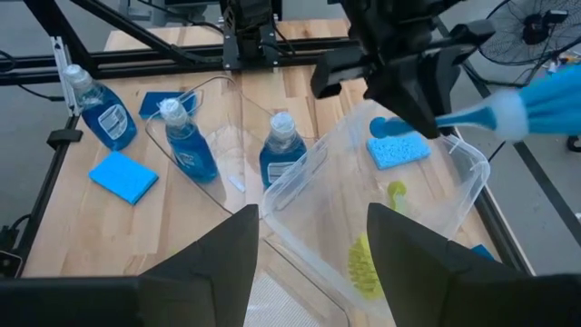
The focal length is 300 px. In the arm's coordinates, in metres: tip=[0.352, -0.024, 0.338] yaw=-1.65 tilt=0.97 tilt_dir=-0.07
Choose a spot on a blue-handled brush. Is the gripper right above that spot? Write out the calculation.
Blue-handled brush: pixel (539, 109)
Spot straight below the gripper: below the image
Error right in the image ≈ 0.152 m
Error up in the image ≈ 0.092 m
Image right, in the arm's axes = (cos(yaw), sin(yaw)) = (cos(-1.65), sin(-1.65)) = (-0.079, -0.997)
Image up, in the arm's axes = (-sin(yaw), cos(yaw)) = (0.997, -0.079)
Move = error right × image right + error up × image up = 0.152 × (-0.079, -0.997) + 0.092 × (0.997, -0.079) = (0.080, -0.159) m
Target = tip + move = (0.352, -0.024) + (0.080, -0.159) = (0.432, -0.183) m
Distance to move = √(0.080² + (-0.159)²) = 0.178 m
Lined up (within 0.02 m)? 0.178 ≥ 0.02, so no
